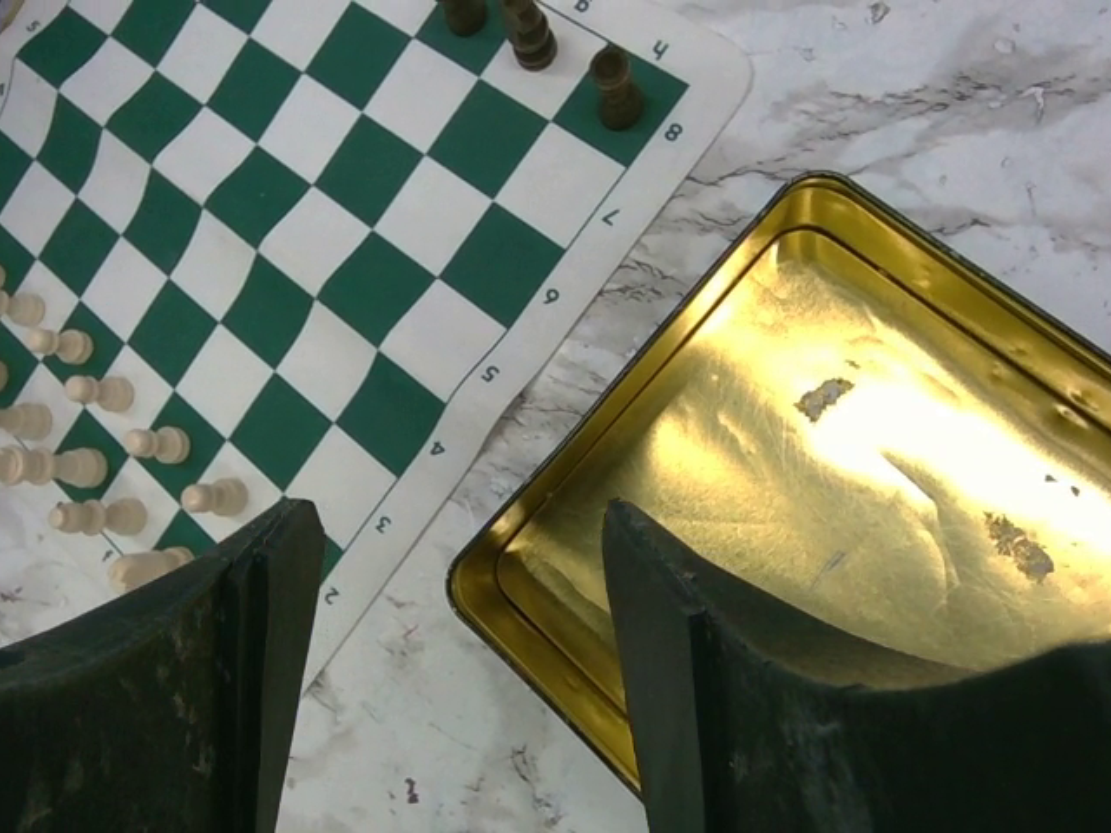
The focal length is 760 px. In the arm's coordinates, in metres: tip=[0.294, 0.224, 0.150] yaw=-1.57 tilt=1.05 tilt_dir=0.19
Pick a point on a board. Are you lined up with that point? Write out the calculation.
Board: pixel (325, 209)
Where the gripper would land if it went straight down: (587, 523)
Gap right in the image ≈ -0.107 m
Gap up in the image ≈ 0.132 m
Image right, in the arm's axes = (cos(yaw), sin(yaw)) = (cos(-1.57), sin(-1.57)) = (0.001, -1.000)
Image up, in the arm's axes = (-sin(yaw), cos(yaw)) = (1.000, 0.001)
Move = gap right × image right + gap up × image up = -0.107 × (0.001, -1.000) + 0.132 × (1.000, 0.001) = (0.132, 0.107) m
New position = tip + move = (0.294, 0.224) + (0.132, 0.107) = (0.426, 0.331) m
Distance to move = √(0.132² + 0.107²) = 0.170 m
Lined up (within 0.02 m)? 0.170 ≥ 0.02, so no
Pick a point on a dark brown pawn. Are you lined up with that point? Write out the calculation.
Dark brown pawn: pixel (620, 99)
Where the gripper would land if it went straight down: (587, 523)
Gap right in the image ≈ 0.021 m
Gap up in the image ≈ 0.147 m
Image right, in the arm's axes = (cos(yaw), sin(yaw)) = (cos(-1.57), sin(-1.57)) = (0.001, -1.000)
Image up, in the arm's axes = (-sin(yaw), cos(yaw)) = (1.000, 0.001)
Move = gap right × image right + gap up × image up = 0.021 × (0.001, -1.000) + 0.147 × (1.000, 0.001) = (0.147, -0.021) m
New position = tip + move = (0.294, 0.224) + (0.147, -0.021) = (0.441, 0.203) m
Distance to move = √(0.147² + (-0.021)²) = 0.148 m
Lined up (within 0.02 m)? 0.148 ≥ 0.02, so no
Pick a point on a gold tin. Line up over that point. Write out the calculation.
Gold tin: pixel (887, 443)
Where the gripper would land if it went straight down: (587, 523)
Gap right in the image ≈ 0.099 m
Gap up in the image ≈ 0.024 m
Image right, in the arm's axes = (cos(yaw), sin(yaw)) = (cos(-1.57), sin(-1.57)) = (0.001, -1.000)
Image up, in the arm's axes = (-sin(yaw), cos(yaw)) = (1.000, 0.001)
Move = gap right × image right + gap up × image up = 0.099 × (0.001, -1.000) + 0.024 × (1.000, 0.001) = (0.024, -0.099) m
New position = tip + move = (0.294, 0.224) + (0.024, -0.099) = (0.318, 0.125) m
Distance to move = √(0.024² + (-0.099)²) = 0.102 m
Lined up before the move (within 0.02 m)? 0.102 ≥ 0.02, so no
